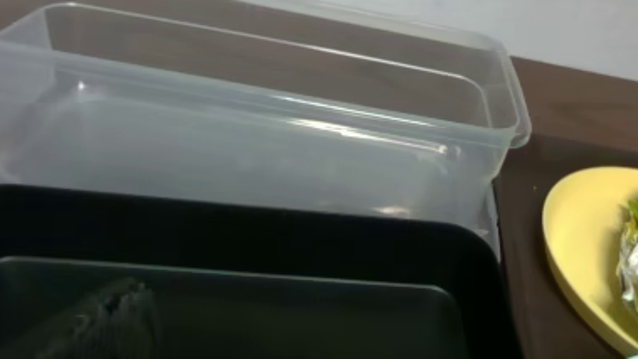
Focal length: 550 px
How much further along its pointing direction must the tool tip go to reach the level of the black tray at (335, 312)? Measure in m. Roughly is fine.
Roughly 0.14 metres ahead of the tips.
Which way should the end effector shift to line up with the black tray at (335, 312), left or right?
Left!
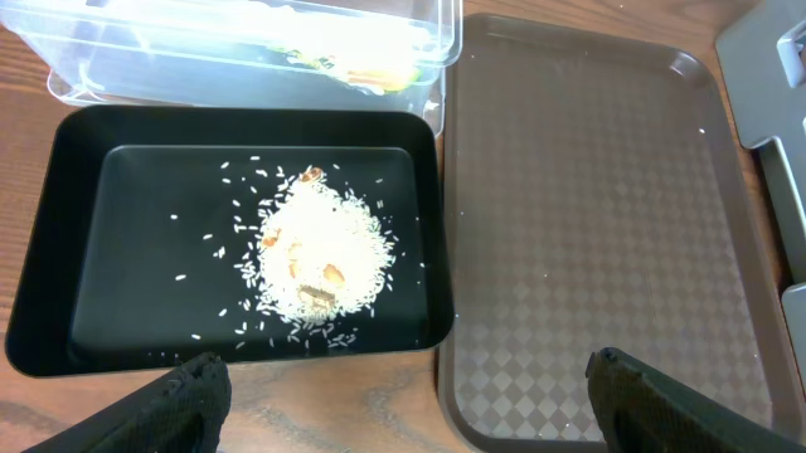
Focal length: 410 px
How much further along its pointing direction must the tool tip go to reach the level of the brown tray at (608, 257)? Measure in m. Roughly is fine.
Roughly 0.24 metres ahead of the tips.
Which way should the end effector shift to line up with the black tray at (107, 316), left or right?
Left!
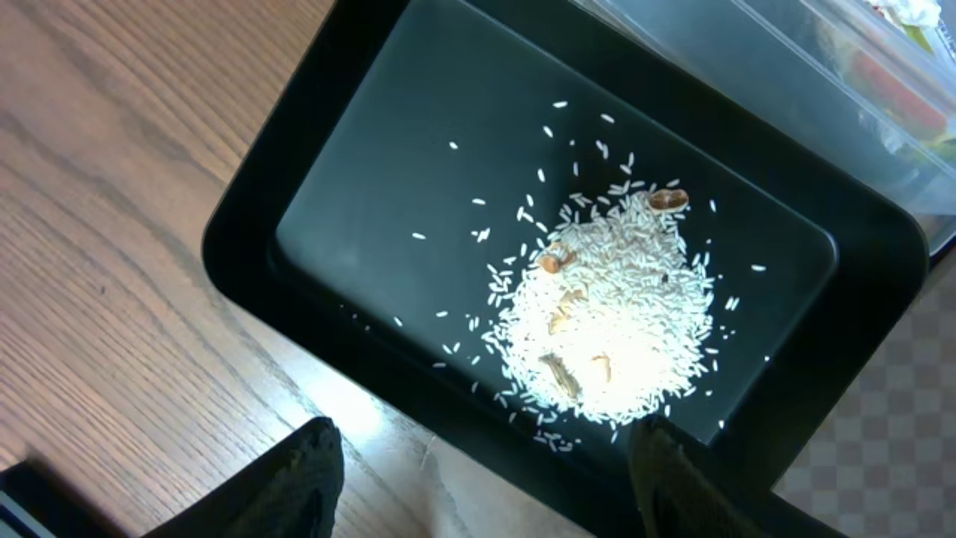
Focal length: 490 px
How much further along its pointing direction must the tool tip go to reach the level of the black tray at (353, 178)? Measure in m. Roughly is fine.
Roughly 0.17 metres ahead of the tips.
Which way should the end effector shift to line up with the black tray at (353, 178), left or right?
Left!
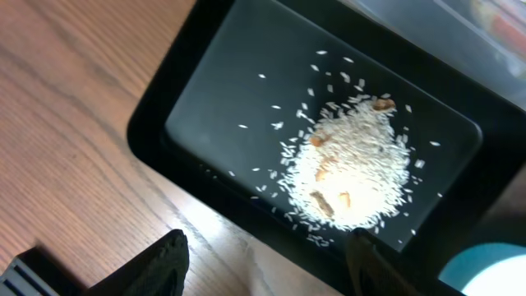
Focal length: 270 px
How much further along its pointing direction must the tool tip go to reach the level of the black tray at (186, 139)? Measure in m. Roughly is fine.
Roughly 0.16 metres ahead of the tips.
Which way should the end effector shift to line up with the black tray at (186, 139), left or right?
Left!
